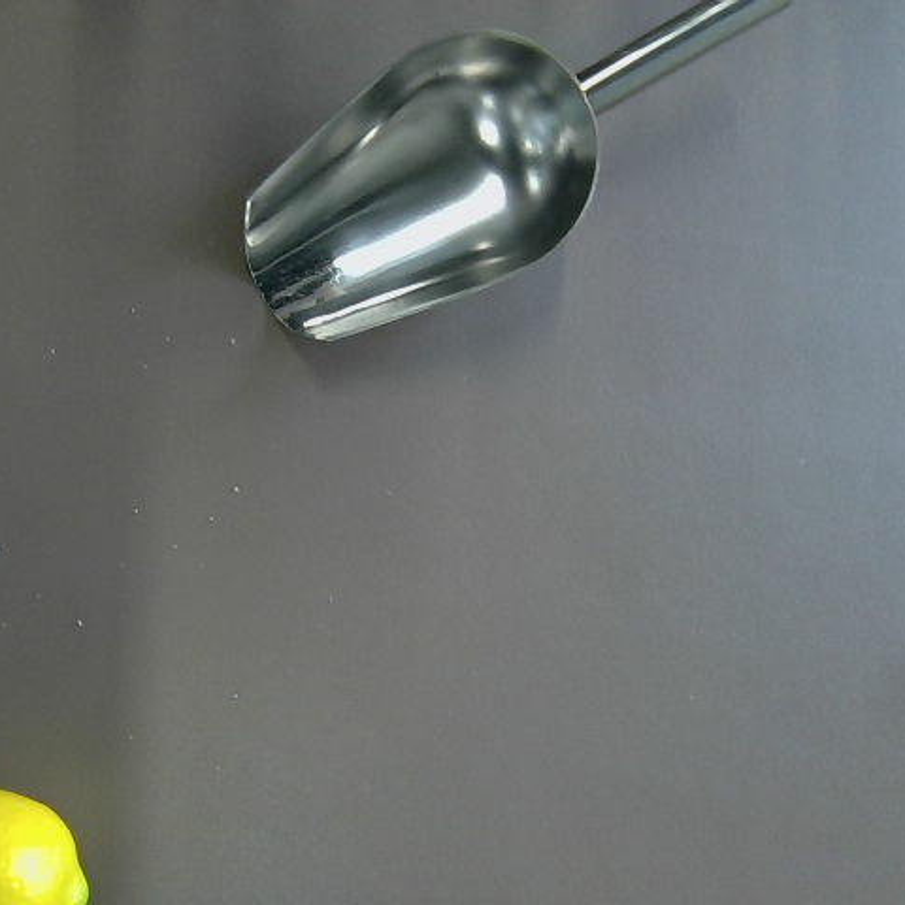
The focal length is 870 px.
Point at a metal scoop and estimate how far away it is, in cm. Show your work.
Location: (453, 170)
Opposite edges: (436, 41), (578, 215)
Apparent span = sqrt((578 - 436)^2 + (215 - 41)^2) = 225 px
Actual span: about 8.9 cm
Depth = focal length * actual span / apparent span = 870 * 8.9 / 225 = 34.4 cm
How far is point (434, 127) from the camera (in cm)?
35.4
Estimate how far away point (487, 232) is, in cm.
35.8
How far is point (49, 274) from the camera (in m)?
0.370
